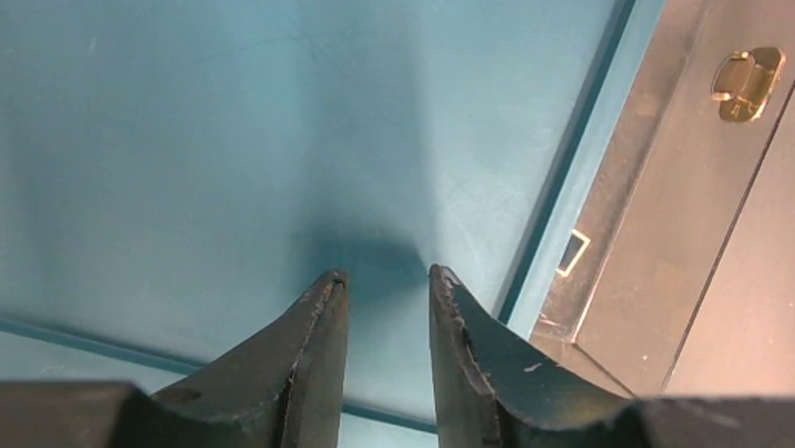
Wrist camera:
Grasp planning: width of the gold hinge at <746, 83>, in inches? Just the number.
1.0
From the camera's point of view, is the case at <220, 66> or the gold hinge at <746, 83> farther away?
gold hinge
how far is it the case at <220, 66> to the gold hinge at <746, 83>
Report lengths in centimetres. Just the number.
26.2
